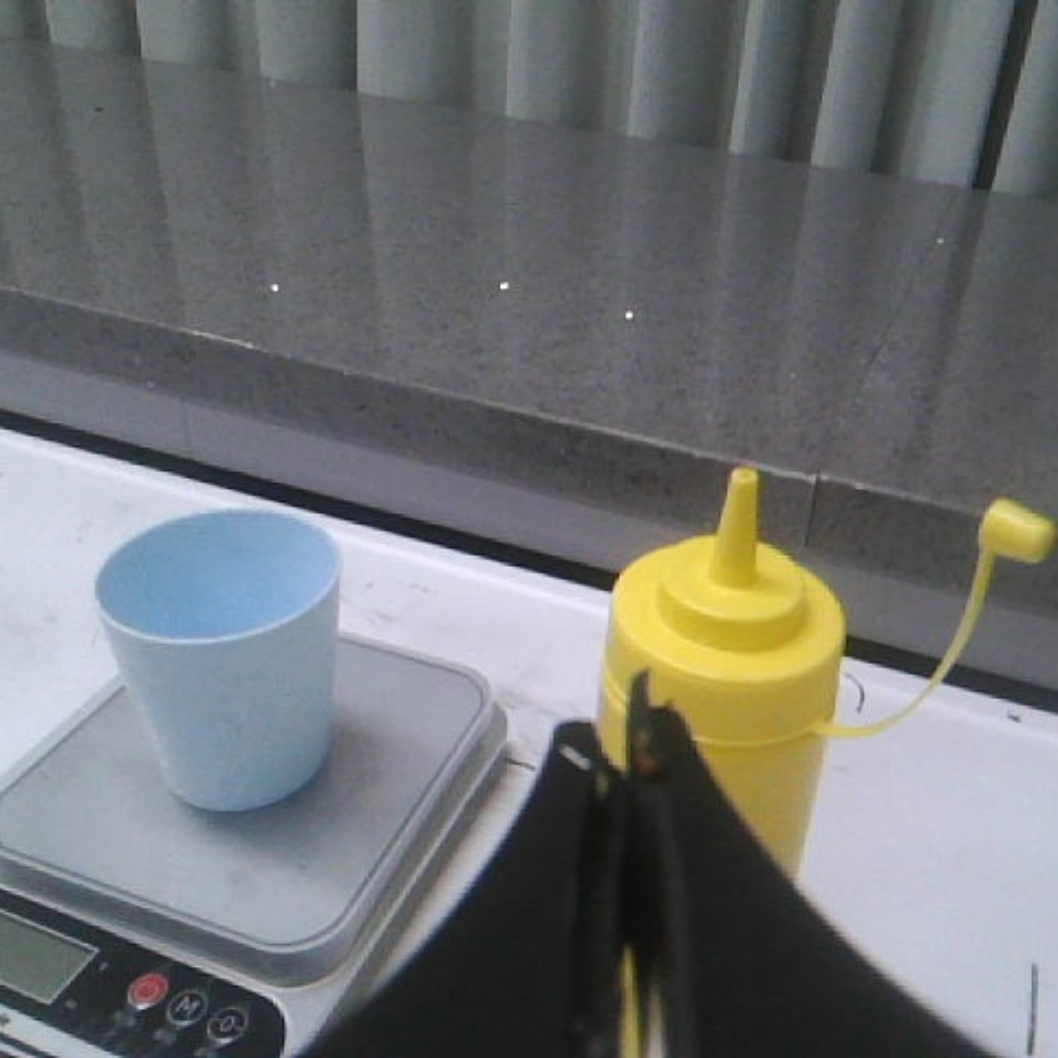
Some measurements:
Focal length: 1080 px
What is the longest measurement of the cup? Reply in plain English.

At full length, the cup measures close to 10.1 cm.

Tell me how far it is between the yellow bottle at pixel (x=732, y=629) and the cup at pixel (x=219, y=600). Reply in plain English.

The yellow bottle at pixel (x=732, y=629) and the cup at pixel (x=219, y=600) are 20.2 cm apart.

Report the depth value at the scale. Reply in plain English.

The distance between the lens and the scale is 35.0 cm.

